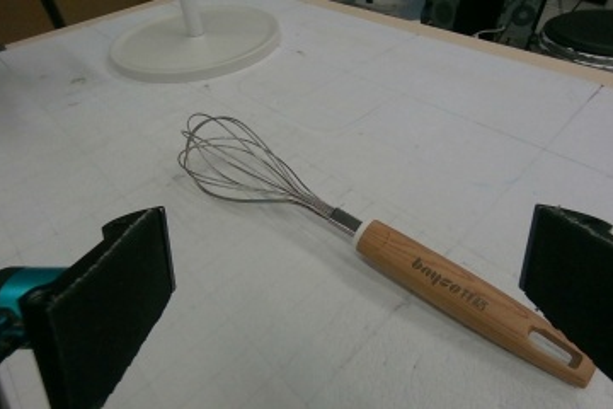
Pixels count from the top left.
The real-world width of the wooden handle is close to 2.2 cm.
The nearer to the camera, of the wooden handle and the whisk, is the wooden handle.
